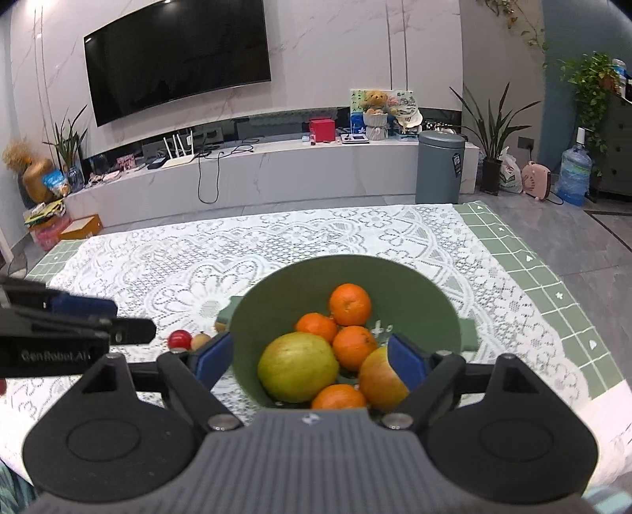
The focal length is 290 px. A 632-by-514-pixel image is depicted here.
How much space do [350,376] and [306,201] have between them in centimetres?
144.4

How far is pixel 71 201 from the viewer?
60.78 inches

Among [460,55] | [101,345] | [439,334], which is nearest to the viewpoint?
[101,345]

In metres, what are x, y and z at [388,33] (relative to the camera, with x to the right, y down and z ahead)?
(0.452, -1.362, 1.287)

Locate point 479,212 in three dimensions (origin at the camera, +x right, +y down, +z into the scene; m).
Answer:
(0.354, -0.113, 0.545)

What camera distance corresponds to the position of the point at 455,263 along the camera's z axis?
41.2 centimetres

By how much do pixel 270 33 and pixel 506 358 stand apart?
1826 millimetres

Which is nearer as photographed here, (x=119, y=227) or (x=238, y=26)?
(x=238, y=26)

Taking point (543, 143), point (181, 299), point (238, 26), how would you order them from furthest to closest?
point (543, 143) > point (238, 26) > point (181, 299)

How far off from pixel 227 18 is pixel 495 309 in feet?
5.809

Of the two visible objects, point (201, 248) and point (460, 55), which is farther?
point (460, 55)

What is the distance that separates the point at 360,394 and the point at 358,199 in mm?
1489

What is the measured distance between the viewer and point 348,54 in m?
1.377

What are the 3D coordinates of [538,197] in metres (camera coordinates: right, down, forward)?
(1.547, -0.467, 1.543)

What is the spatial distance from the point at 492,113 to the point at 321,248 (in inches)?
71.32

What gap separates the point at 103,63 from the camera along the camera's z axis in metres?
1.168

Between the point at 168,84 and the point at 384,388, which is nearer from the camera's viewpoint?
the point at 384,388

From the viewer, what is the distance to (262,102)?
5.041 feet

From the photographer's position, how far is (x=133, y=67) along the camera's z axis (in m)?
1.235

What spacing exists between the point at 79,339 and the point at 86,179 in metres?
2.343

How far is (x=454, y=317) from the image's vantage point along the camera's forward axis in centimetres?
22.6

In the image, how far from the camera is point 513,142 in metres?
1.646

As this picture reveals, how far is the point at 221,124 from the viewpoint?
1.629 metres
